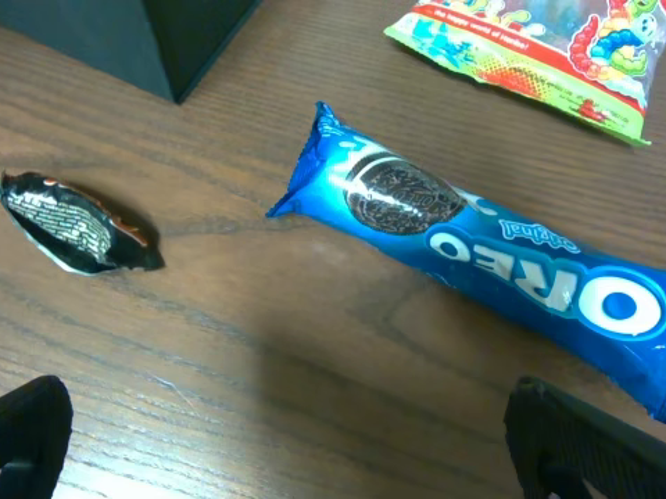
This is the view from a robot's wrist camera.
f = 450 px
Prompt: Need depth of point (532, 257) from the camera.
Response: 6.9 inches.

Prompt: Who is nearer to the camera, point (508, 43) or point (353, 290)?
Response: Point (353, 290).

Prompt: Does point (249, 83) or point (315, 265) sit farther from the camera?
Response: Point (249, 83).

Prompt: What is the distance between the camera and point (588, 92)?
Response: 9.4 inches.

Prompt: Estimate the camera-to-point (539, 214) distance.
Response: 9.2 inches.

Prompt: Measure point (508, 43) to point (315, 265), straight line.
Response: 6.1 inches.

